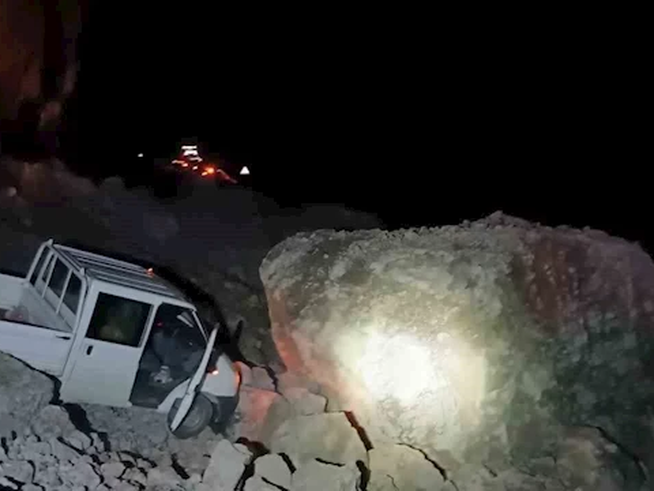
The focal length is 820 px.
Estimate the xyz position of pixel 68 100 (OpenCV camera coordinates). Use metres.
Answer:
(-7.89, -4.43, 24.87)

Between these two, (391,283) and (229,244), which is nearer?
(391,283)

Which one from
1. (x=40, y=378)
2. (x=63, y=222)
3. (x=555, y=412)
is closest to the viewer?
(x=40, y=378)

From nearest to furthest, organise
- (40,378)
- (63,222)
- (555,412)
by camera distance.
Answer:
1. (40,378)
2. (555,412)
3. (63,222)

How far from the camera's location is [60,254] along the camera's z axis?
1010 centimetres

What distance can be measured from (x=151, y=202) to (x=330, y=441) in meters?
12.2

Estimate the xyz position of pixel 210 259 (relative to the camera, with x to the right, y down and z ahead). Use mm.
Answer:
(-2606, 321, 18304)

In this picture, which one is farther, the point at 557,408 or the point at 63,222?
the point at 63,222

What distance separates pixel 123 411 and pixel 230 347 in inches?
126

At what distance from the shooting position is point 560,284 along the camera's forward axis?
10.6 meters

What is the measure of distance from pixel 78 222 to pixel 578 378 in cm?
1143

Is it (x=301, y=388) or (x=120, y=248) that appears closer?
(x=301, y=388)

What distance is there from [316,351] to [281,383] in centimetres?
114

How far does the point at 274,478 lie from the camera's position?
8.34 m

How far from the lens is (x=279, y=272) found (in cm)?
1087

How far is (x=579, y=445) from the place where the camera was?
9.62 metres

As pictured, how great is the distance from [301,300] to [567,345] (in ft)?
11.1

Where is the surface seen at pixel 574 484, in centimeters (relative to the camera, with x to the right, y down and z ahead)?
(279, 271, 943)

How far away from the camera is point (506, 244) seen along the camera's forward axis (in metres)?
10.5

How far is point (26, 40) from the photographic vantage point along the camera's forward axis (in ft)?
68.0

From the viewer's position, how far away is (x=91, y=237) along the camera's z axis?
17538mm

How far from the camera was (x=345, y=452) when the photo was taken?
9.11 m

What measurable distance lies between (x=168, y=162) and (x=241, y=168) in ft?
41.4
